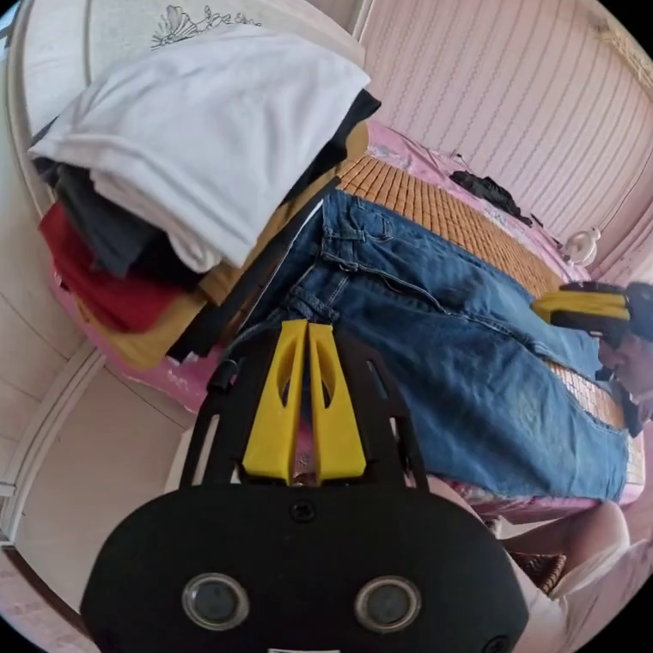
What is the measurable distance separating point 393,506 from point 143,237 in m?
0.162

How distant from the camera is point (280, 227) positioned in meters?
0.208

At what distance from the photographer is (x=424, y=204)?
0.578 meters

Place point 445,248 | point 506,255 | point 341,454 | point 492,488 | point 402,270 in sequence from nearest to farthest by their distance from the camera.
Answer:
1. point 341,454
2. point 492,488
3. point 402,270
4. point 445,248
5. point 506,255

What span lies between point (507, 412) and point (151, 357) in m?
0.395

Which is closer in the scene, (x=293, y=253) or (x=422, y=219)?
(x=293, y=253)

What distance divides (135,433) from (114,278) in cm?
66.1

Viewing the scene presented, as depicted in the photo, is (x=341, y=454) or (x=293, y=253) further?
(x=293, y=253)

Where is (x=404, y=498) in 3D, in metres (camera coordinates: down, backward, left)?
(0.042, -0.049, -0.020)

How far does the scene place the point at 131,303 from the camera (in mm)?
133

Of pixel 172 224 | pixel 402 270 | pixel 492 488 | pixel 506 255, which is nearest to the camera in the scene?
pixel 172 224

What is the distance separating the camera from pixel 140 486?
452 millimetres

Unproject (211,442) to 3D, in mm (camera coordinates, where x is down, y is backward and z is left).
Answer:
(37, -66, 36)

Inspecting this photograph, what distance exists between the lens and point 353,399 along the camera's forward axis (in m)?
0.082

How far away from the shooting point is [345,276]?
286 millimetres

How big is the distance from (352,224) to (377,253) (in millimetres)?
73

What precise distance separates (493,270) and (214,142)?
0.578 metres

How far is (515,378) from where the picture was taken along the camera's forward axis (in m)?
0.280

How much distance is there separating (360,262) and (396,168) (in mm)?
662

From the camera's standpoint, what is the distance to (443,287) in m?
0.328

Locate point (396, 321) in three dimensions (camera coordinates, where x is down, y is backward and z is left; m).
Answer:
(-0.005, -0.273, -0.081)

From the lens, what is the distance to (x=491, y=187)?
99.6 cm

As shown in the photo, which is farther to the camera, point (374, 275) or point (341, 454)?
point (374, 275)
